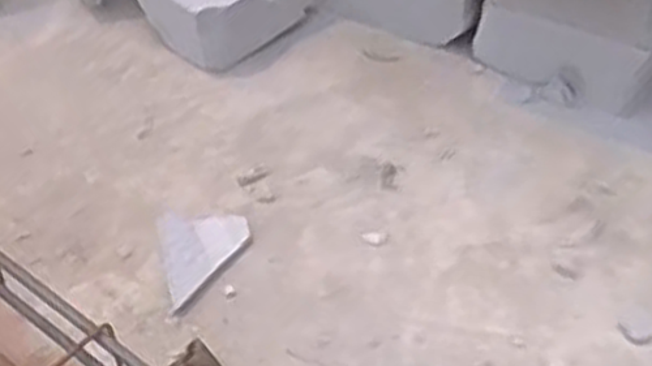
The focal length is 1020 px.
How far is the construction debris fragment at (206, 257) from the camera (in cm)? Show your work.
Opposite edges: (173, 212), (173, 315)
True span ≈ 11.6 cm
Apparent span = 315 - 212 = 103 px
Depth = focal length * true span / apparent span = 1020 * 11.6 / 103 = 114.9 cm
